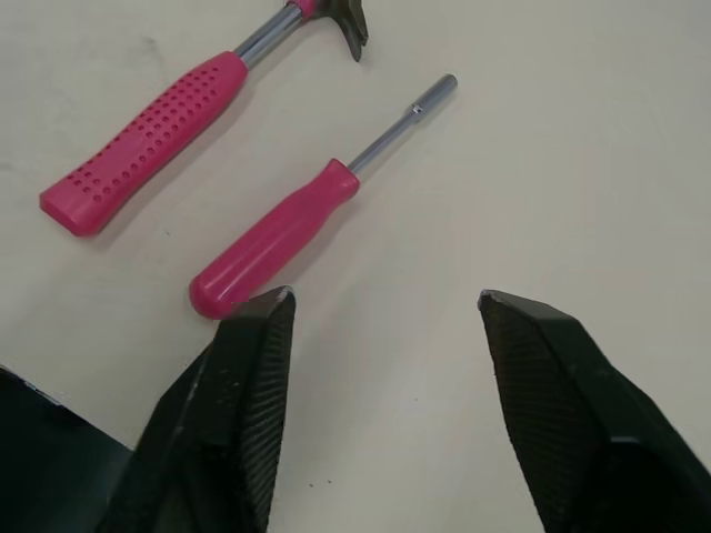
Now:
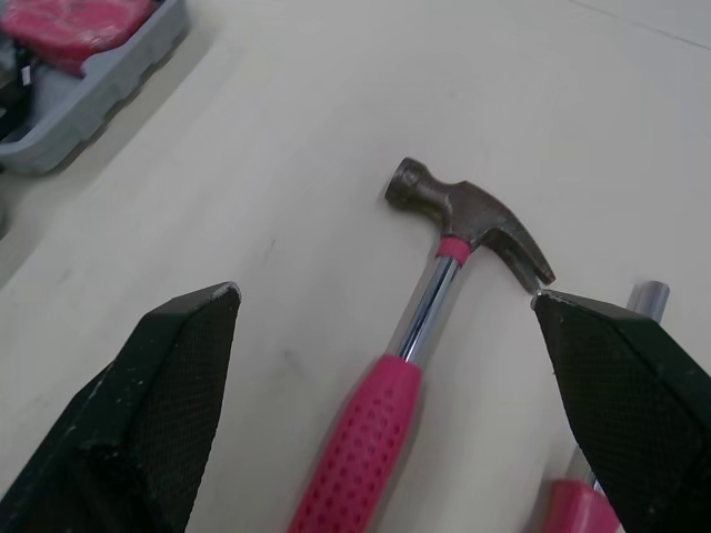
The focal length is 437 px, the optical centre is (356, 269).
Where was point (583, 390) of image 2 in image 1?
on the gripper
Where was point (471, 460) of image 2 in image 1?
[267, 135]
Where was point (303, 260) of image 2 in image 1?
out of view
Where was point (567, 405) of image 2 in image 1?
on the gripper
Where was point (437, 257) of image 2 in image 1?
[288, 2]
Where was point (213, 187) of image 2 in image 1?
out of view
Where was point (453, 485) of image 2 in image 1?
[249, 146]
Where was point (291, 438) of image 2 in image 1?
[136, 85]
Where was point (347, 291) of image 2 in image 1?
[210, 6]
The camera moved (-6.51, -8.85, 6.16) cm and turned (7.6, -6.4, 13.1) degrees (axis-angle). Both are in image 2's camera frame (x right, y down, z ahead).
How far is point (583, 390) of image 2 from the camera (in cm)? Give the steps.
Same point in image 1: it moves with the camera, so can't triangulate
Depth ≈ 8.1 cm
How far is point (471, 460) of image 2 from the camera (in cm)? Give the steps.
Same point in image 1: (267, 135)
Lens distortion: small
Corrected for the turn = (267, 135) rotated by (-7.6, 6.4, -13.1) degrees = (298, 215)
Shift in y = 215 - 460 = -245 px
Pixels from centre = 215 - 269 = -54 px
Depth = (focal length · move down - pixels from centre · move ahead) / shift = (437 · (-8.85) - (-54) · 6.16) / (-245) = (-3867.45 - (-332.64)) / (-245) = -3534.81 / (-245) = 14.4 cm
